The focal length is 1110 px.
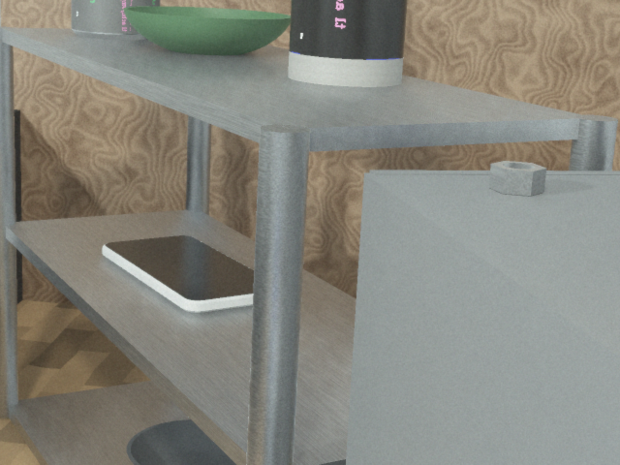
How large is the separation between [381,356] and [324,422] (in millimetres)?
122

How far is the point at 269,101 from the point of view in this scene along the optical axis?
1.779 ft

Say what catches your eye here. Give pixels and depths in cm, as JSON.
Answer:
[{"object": "bowl", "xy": [207, 29], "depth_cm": 71.4}, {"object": "nut", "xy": [517, 178], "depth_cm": 43.8}, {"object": "phone", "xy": [185, 272], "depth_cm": 77.2}]

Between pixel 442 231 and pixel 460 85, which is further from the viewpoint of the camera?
pixel 460 85

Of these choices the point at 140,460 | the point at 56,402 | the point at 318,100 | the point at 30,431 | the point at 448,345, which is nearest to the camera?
the point at 448,345

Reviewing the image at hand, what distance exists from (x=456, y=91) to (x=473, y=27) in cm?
52.5

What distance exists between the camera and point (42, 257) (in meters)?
0.821

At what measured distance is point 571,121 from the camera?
53.8cm

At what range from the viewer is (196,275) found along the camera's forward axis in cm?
76.7

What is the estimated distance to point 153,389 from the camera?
99.2 centimetres

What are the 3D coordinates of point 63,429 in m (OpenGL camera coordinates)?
(-0.200, -0.160, -0.903)

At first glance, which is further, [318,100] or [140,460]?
[140,460]

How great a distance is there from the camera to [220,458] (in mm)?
857

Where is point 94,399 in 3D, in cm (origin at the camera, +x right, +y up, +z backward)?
(-18.7, -14.5, -96.5)

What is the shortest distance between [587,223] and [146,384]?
2.192 ft

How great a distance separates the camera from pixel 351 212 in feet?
3.887

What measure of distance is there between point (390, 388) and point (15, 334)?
0.568 metres

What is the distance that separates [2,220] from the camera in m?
0.901
